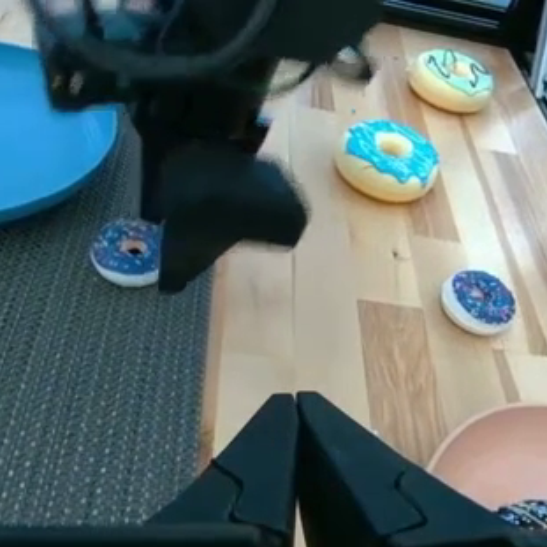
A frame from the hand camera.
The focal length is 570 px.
> If you guide a person sharing the camera's view toward the pink plate at (530, 451) by clock directions, with 12 straight ahead, is it closer to 3 o'clock or 9 o'clock?
3 o'clock.
> Which way should the wrist camera pan, left or right, to bring the small blue-iced sprinkled donut at (386, 155) to the middle of the image?
Right.
> If the coin-small blue sprinkled donut at (479, 301) and the small blue-iced sprinkled donut at (386, 155) traded places in a tray, with the small blue-iced sprinkled donut at (386, 155) moving to where the coin-small blue sprinkled donut at (479, 301) is, which way in the image would the small blue-iced sprinkled donut at (386, 155) move, right or left?
Right.
> If one sentence says the coin-small blue sprinkled donut at (479, 301) is not left of centre and another says the coin-small blue sprinkled donut at (479, 301) is not right of centre, which sentence is correct, the second or the first?
The first.
> Pushing the pink plate at (530, 451) leftward: does that bring it nearer the image centre?
Yes.
